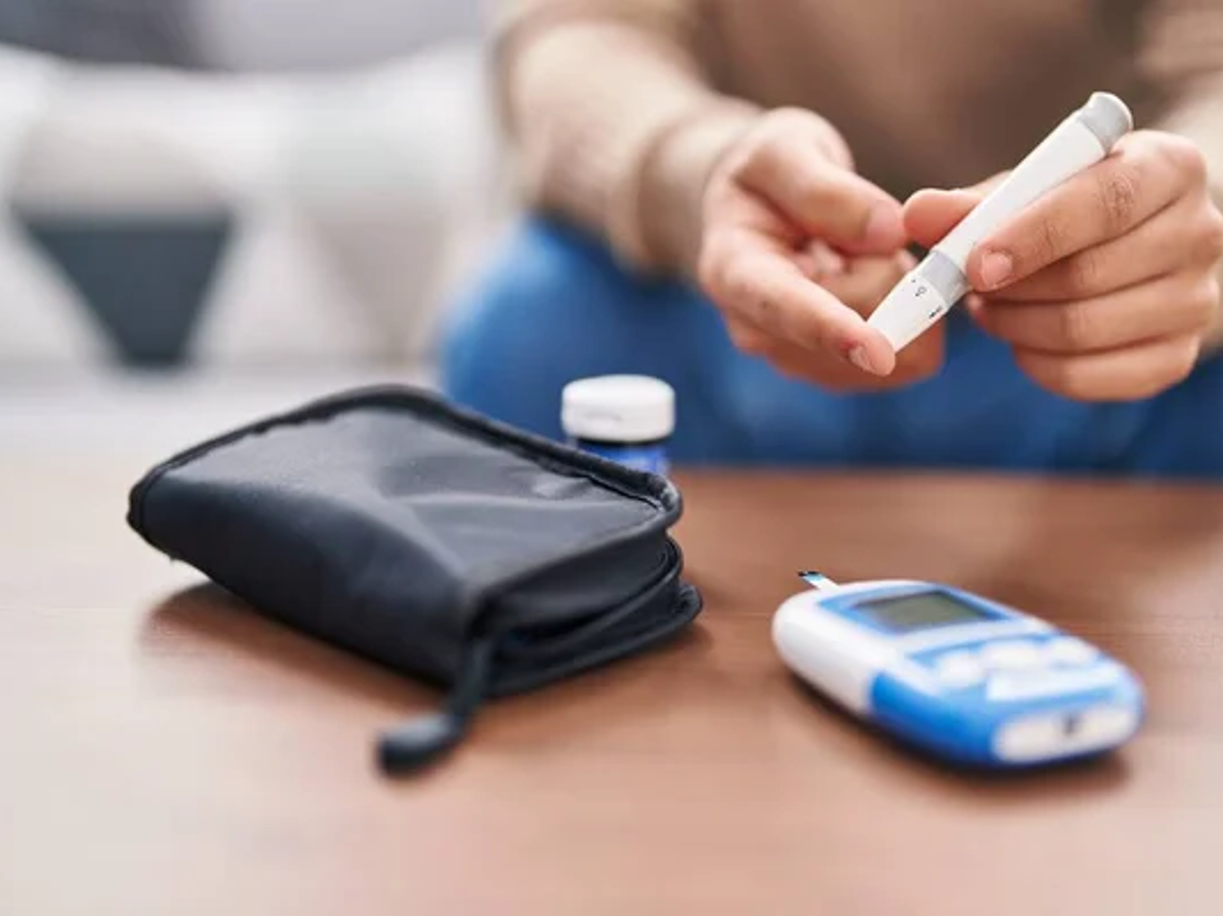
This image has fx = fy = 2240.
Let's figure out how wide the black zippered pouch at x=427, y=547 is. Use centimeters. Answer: 9.0 centimeters
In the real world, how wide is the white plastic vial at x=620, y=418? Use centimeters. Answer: 3.3 centimeters
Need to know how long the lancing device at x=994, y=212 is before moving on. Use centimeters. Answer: 8.9 centimeters
